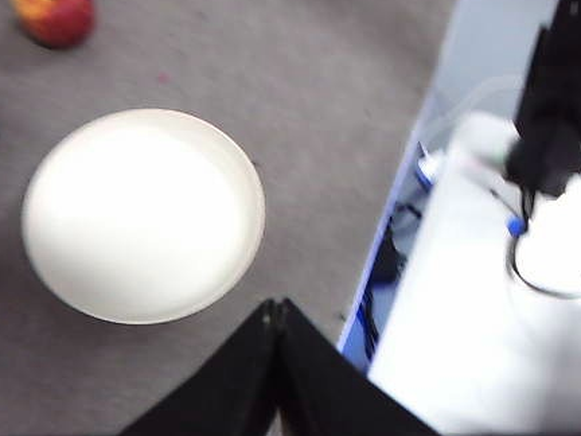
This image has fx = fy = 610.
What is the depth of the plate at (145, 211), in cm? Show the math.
Actual span ≈ 20.7 cm
Opposite edges: (23, 216), (264, 216)
Span in pixels = 264 − 23 = 241 px
Distance = focal length × actual span / span in pixels = 610 × 20.7 / 241 = 52.4 cm
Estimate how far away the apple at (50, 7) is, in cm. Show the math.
Actual span ≈ 7.0 cm
Opposite edges: (17, 13), (91, 1)
Span in pixels = √((91 − 17)² + (13 − 1)²) = 75 px
Distance = focal length × actual span / span in pixels = 610 × 7.0 / 75 = 56.9 cm
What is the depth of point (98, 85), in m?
0.609
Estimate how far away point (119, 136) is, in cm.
57.0
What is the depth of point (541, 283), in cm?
53.1
